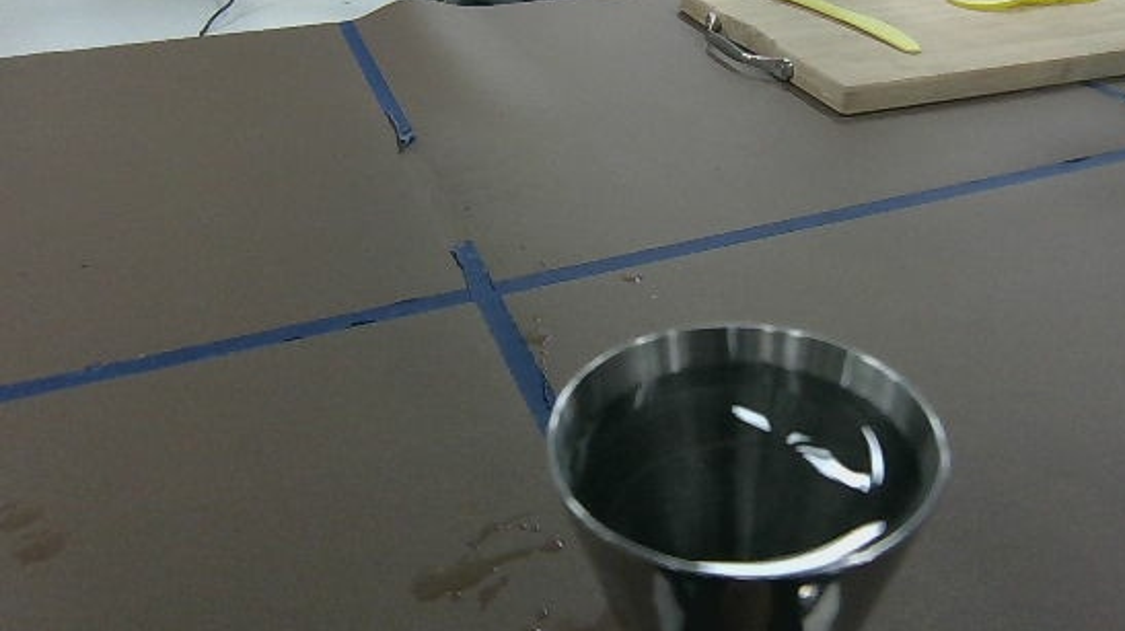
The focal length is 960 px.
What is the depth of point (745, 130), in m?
0.52
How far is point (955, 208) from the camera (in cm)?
44.0
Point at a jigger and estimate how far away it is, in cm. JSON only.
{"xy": [747, 471], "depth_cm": 16.7}
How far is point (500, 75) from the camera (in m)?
0.60
